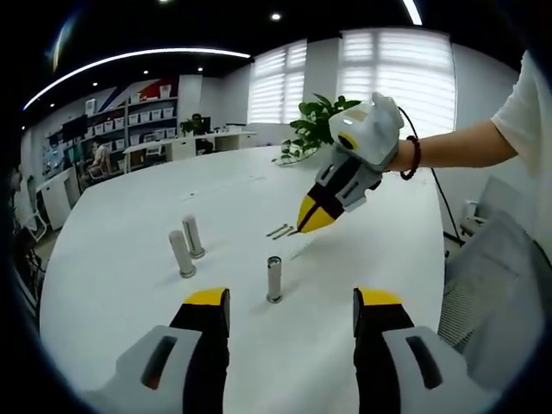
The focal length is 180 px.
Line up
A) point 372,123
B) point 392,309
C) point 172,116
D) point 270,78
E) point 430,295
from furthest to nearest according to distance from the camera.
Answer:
point 172,116 → point 270,78 → point 430,295 → point 372,123 → point 392,309

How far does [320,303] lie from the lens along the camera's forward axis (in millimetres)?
195

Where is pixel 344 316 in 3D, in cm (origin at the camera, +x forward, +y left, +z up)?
(17.7, -6.5, -12.2)

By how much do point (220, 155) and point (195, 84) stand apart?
5.014 meters

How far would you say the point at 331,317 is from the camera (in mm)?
176

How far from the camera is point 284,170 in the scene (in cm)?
71.6

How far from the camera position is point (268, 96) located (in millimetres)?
3365

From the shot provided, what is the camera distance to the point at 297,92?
2835 millimetres

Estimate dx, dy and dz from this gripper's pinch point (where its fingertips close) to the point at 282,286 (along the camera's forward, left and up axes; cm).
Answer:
(10.1, 1.1, -3.8)

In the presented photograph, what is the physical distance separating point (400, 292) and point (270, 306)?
17.9 cm

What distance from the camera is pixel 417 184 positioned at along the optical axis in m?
0.773

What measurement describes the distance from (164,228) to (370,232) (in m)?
0.417

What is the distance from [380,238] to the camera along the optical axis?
32.6 centimetres

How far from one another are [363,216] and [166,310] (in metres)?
0.420

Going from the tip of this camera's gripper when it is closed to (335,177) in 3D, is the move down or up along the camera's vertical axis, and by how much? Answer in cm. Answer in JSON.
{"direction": "up", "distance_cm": 10.3}

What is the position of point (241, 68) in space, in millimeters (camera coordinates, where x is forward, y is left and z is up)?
(3685, 1251, 3827)

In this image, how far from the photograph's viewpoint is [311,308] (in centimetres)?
18.8

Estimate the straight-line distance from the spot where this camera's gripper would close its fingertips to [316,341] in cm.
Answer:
8.6

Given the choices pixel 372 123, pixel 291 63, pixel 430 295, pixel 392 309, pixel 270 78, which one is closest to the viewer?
pixel 392 309

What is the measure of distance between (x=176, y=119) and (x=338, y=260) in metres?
5.536

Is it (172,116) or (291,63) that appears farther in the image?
(172,116)

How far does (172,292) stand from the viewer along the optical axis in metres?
0.180

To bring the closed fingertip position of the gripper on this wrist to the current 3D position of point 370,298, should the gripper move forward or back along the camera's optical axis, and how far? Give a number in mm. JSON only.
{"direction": "back", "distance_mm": 30}

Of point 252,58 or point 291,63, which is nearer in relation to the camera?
point 291,63

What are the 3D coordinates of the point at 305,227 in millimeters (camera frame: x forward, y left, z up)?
(244, -24, -23)

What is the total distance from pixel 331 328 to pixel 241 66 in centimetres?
550.9

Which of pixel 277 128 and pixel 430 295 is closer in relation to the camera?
pixel 430 295
